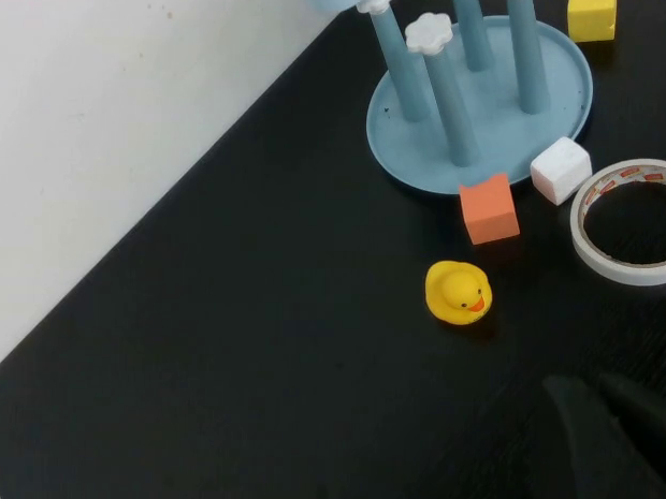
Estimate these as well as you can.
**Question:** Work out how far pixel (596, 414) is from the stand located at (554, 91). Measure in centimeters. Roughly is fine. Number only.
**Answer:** 53

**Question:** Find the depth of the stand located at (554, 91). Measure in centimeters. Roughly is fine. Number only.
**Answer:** 57

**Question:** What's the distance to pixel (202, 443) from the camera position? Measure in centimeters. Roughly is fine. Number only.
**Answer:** 51

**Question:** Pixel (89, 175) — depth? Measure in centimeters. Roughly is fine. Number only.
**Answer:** 61

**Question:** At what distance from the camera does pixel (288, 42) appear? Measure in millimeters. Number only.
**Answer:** 706

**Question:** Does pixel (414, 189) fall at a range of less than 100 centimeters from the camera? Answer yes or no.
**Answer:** Yes.

